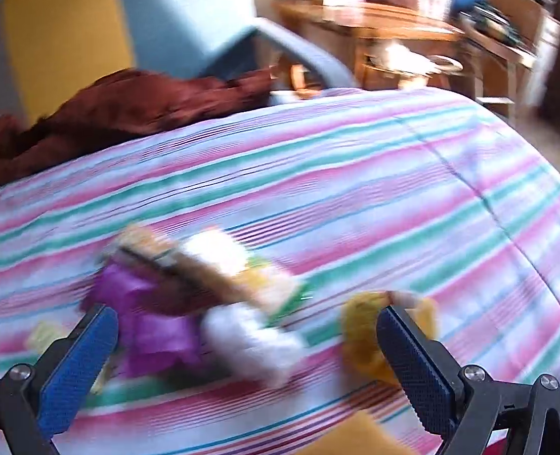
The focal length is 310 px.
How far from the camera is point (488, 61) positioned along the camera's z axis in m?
1.333

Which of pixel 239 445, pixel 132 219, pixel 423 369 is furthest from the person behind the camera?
pixel 132 219

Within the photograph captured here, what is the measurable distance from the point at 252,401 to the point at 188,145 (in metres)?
0.315

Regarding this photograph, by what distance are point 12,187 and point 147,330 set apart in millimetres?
378

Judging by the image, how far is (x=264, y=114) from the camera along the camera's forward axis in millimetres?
429

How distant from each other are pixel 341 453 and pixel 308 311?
0.388ft

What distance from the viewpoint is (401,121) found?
16.40 inches

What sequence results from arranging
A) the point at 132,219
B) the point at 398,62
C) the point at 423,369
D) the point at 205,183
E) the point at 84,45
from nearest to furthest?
the point at 423,369, the point at 132,219, the point at 205,183, the point at 84,45, the point at 398,62

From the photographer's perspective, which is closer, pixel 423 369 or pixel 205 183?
pixel 423 369

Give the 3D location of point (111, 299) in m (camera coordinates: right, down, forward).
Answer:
(-0.130, 0.058, 0.213)

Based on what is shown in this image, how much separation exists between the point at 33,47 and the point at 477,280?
1101mm

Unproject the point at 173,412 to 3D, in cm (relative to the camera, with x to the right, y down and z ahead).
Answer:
(-7.2, 13.3, 18.4)

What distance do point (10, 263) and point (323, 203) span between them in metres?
0.361

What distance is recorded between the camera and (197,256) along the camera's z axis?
0.762 ft

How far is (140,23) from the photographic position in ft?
2.208

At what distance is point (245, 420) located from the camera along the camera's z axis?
18.3 centimetres

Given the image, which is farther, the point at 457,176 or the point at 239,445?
the point at 457,176

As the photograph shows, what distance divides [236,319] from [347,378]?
9.2 cm

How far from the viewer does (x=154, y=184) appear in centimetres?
33.7

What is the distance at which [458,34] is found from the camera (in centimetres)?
80.3

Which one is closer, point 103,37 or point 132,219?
point 132,219

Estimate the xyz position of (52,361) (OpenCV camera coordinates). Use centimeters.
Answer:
(-6.3, 4.0, 6.5)

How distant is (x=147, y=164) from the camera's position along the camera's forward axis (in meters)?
0.360
